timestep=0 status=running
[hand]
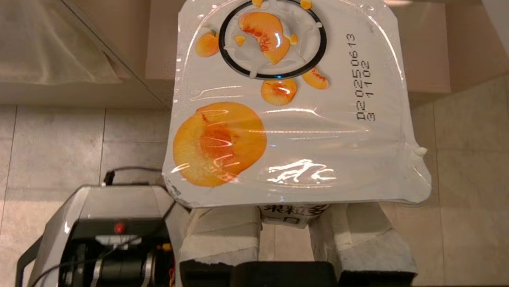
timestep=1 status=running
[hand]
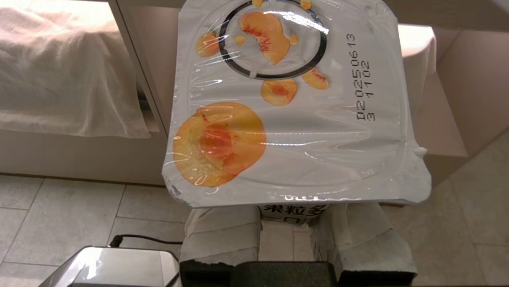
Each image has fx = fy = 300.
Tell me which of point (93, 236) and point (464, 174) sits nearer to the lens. point (93, 236)
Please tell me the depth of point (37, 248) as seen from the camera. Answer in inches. 41.2 inches
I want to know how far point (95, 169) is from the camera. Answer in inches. 41.8 inches
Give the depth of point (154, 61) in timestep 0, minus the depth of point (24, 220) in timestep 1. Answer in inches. -13.0 inches
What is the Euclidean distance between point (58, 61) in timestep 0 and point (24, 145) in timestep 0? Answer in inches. 23.7 inches
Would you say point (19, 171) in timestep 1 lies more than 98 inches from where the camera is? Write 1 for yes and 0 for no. 0
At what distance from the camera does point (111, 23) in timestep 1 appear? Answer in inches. 28.3 inches
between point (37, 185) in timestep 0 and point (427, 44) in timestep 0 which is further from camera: point (37, 185) in timestep 0
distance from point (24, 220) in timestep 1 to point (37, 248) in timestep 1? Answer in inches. 5.0 inches
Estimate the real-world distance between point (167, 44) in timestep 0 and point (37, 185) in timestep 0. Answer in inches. 31.0 inches
